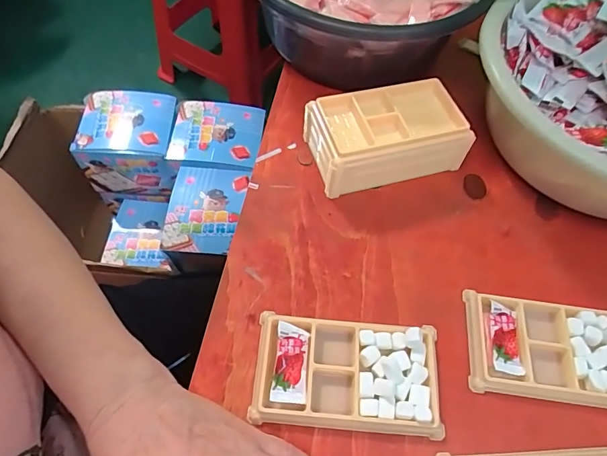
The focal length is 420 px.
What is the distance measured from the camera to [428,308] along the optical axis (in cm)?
34.6

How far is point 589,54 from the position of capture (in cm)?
40.2

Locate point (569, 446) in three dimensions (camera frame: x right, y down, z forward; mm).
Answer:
(190, 156, 298)

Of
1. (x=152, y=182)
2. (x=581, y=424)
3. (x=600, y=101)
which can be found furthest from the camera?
(x=152, y=182)

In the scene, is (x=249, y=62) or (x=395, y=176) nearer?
(x=395, y=176)

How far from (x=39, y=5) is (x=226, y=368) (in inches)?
73.23

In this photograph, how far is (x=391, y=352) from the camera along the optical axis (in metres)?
0.316

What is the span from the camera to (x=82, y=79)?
60.99 inches

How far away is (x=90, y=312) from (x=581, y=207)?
0.414 meters

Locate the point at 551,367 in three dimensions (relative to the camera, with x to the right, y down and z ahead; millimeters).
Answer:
(195, 110, 328)

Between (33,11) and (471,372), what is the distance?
1.971 m

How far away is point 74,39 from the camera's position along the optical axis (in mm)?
1570

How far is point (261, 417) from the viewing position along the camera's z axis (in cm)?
29.3

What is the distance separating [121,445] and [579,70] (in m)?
0.491

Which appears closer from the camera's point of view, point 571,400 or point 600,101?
point 571,400

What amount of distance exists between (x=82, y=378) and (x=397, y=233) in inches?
10.64

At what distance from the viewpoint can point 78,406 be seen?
0.259m

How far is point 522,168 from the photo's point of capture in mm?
395

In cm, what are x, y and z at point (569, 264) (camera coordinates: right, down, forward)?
(24.4, 3.3, 38.1)

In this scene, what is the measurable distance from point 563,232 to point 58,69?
177.6 cm

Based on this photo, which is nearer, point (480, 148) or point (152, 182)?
point (480, 148)

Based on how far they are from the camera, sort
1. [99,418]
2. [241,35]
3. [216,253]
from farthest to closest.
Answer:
[241,35] → [216,253] → [99,418]

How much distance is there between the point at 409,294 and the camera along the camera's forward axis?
1.152ft
